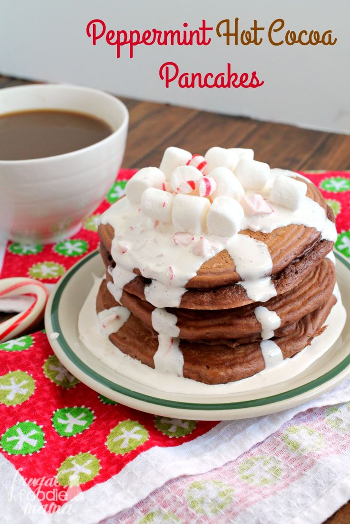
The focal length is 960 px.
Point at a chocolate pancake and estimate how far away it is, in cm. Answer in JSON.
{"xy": [218, 353], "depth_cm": 43.8}
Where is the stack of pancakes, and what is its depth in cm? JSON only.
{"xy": [231, 306], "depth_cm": 41.9}
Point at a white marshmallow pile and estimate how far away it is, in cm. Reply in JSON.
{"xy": [211, 192], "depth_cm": 43.7}
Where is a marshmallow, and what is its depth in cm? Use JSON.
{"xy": [143, 182], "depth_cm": 45.1}
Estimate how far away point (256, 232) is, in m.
0.433
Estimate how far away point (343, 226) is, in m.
0.550
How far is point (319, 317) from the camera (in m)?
0.458
